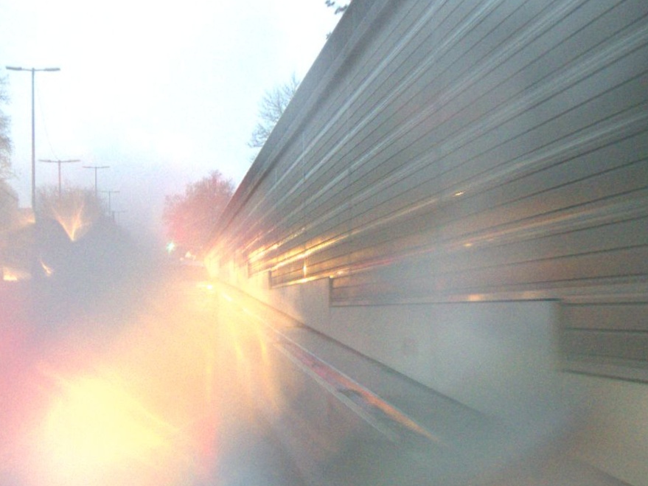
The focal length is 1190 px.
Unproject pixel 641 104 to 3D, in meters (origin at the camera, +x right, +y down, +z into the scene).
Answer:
(1.97, -0.83, 7.73)

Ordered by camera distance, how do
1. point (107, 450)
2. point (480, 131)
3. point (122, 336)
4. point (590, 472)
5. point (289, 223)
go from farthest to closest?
point (289, 223) > point (122, 336) > point (480, 131) > point (107, 450) > point (590, 472)

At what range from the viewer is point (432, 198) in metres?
13.6

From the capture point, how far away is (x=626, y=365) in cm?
801

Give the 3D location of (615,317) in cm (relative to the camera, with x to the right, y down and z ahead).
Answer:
(192, 47, 818)

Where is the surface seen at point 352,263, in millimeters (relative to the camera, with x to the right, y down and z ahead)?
(447, 316, 19001)

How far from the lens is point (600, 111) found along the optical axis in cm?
845

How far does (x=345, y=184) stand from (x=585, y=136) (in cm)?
1110

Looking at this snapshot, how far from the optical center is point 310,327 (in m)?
24.6

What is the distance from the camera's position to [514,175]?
10.3 metres

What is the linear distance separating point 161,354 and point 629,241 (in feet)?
55.9

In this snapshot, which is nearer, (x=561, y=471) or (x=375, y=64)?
(x=561, y=471)

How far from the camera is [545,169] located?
31.5ft

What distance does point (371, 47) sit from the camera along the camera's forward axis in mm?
17156

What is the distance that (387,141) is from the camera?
1611 cm

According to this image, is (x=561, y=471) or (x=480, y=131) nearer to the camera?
(x=561, y=471)

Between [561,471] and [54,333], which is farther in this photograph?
[54,333]

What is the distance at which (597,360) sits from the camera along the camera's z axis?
856 centimetres

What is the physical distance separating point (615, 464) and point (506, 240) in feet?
9.56

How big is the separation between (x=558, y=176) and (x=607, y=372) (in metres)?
1.70

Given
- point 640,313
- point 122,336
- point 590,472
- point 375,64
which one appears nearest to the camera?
point 640,313

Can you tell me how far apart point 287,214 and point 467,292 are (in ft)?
54.9

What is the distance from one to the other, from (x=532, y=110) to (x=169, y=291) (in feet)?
49.8
